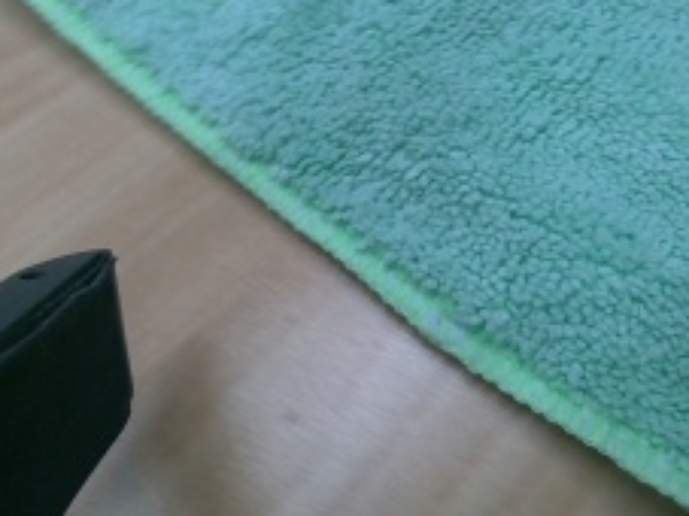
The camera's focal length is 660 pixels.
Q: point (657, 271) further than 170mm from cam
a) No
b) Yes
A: a
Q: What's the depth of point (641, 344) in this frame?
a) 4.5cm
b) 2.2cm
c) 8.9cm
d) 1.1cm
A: c
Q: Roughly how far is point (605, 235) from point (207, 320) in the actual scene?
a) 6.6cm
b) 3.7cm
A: a
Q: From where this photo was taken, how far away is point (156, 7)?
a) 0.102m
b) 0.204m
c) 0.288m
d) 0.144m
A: d
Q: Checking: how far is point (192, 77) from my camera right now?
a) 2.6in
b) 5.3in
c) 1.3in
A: b
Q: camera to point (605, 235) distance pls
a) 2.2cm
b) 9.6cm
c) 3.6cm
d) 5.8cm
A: b
